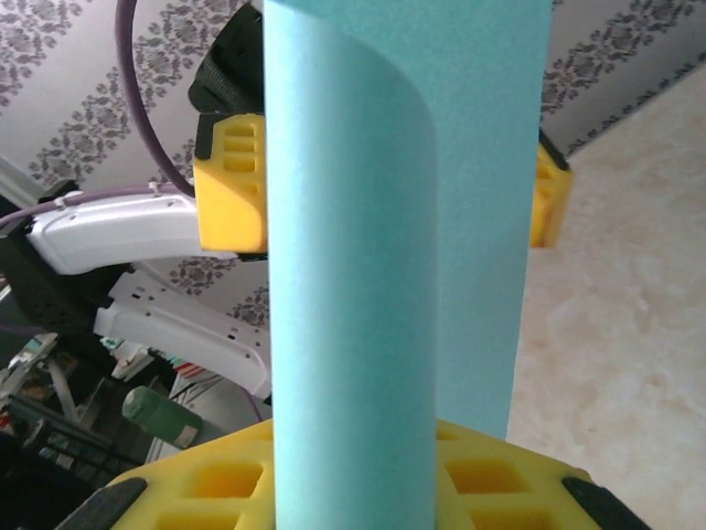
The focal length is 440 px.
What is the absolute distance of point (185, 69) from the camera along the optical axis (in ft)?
1.966

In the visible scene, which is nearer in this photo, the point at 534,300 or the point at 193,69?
the point at 534,300

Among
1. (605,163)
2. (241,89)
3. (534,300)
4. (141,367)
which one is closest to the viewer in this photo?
(241,89)

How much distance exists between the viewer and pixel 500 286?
0.426 ft

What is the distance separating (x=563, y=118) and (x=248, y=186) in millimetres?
690

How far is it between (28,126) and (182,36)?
27.4 centimetres

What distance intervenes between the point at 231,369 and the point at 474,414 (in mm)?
367

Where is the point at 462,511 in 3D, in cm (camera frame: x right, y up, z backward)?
(1.4, -3.2, -5.7)

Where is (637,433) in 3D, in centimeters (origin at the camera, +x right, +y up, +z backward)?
(23.3, -13.4, -35.2)

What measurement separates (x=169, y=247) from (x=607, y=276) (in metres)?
0.441

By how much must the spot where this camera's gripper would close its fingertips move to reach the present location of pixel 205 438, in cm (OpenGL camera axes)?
(-26.4, -26.7, -67.8)

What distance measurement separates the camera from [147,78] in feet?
1.977

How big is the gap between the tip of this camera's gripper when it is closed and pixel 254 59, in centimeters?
23.1

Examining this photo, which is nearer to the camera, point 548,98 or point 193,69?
point 193,69

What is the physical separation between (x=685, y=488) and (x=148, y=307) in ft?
1.552

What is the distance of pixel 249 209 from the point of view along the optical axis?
139 millimetres

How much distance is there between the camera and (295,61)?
0.047 m

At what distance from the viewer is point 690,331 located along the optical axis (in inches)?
14.78

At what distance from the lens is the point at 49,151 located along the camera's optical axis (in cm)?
65.1

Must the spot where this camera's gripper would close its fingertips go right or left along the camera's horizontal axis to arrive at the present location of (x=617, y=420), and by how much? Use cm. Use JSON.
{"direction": "right", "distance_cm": 22.5}

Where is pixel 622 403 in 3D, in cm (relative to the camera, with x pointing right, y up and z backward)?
(23.4, -11.6, -37.4)

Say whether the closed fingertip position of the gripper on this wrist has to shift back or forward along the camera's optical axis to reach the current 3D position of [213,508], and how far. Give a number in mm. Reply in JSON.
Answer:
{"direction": "back", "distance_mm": 35}

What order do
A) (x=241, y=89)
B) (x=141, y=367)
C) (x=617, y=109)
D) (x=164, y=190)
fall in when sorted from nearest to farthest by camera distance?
(x=241, y=89) → (x=164, y=190) → (x=617, y=109) → (x=141, y=367)

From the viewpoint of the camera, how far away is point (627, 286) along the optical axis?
444 mm

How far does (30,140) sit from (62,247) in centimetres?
40.9

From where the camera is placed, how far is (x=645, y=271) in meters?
0.440

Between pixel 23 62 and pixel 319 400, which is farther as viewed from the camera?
pixel 23 62
